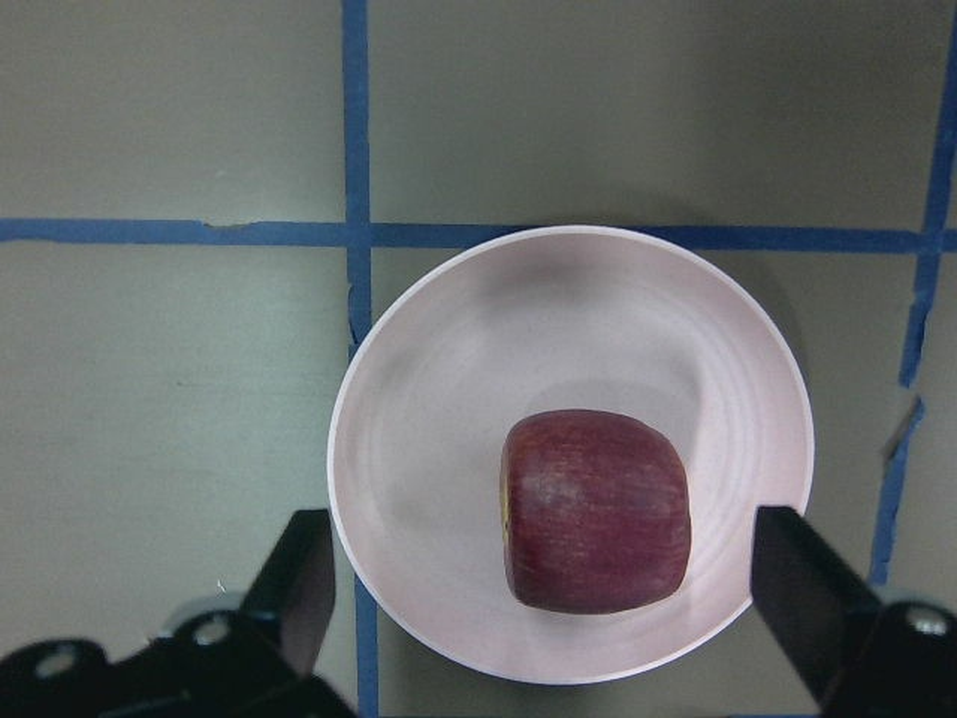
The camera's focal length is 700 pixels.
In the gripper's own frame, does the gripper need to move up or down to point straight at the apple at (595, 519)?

down

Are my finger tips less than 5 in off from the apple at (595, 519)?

yes

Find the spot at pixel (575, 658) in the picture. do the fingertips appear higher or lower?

higher

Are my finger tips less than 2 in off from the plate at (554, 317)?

no

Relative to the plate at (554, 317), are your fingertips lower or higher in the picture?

lower

